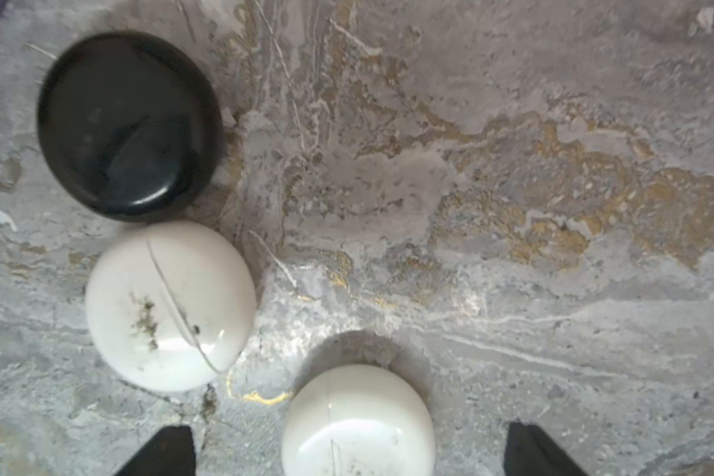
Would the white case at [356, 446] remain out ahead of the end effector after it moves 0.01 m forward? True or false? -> true
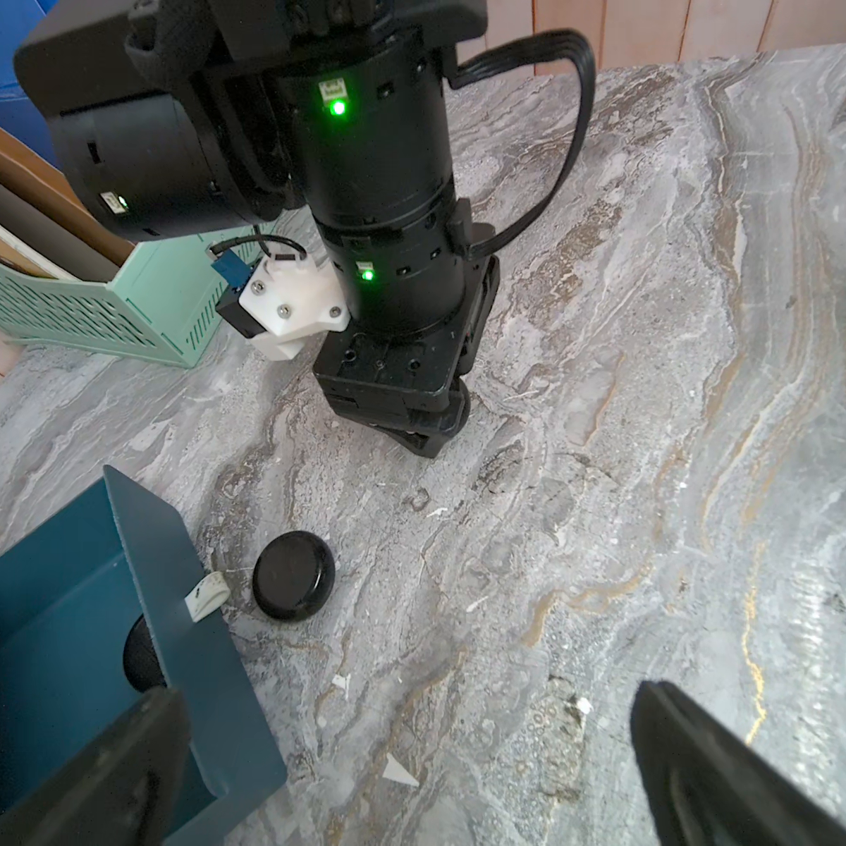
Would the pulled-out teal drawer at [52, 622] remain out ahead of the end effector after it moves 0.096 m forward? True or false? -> true
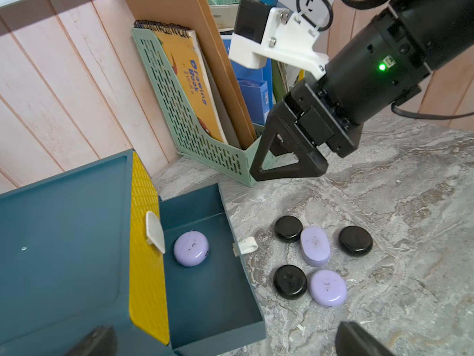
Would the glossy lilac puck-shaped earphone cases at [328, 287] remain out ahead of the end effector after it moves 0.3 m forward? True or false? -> false
